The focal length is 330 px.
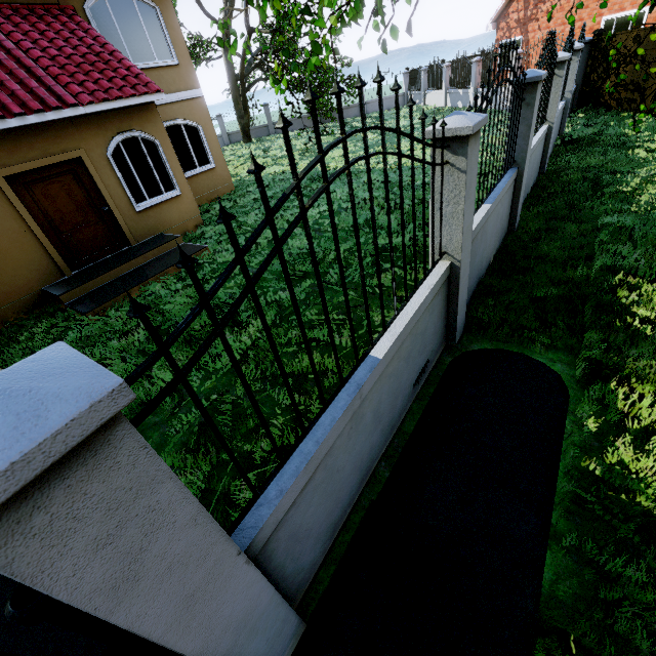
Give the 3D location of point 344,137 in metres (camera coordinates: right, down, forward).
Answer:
(0.09, -1.00, 1.72)

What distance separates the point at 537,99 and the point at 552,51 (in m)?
2.48

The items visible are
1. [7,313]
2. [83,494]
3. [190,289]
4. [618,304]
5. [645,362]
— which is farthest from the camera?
[7,313]

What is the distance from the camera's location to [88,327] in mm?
5832

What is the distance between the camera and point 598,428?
3086mm

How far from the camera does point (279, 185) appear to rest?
471 inches

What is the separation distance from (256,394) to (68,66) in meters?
8.57

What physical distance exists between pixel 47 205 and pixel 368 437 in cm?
839

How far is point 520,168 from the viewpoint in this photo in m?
5.87

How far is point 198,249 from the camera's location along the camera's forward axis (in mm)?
7898

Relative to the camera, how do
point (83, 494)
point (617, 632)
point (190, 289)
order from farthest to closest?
point (190, 289)
point (617, 632)
point (83, 494)

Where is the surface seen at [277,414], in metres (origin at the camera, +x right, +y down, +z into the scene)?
(-0.58, 1.00, 3.77)

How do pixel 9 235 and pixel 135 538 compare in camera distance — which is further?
pixel 9 235

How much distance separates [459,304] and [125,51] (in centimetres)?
1166

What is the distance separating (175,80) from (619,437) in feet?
45.1

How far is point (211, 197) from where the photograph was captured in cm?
1230

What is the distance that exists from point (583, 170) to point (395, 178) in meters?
5.10

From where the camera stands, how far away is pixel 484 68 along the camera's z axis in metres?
26.7

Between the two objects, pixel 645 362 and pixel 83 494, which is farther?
pixel 645 362

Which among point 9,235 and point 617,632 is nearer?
point 617,632

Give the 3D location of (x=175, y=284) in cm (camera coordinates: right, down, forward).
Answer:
(-326, -93, 703)

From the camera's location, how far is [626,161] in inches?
332

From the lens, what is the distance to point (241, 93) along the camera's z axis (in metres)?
22.9
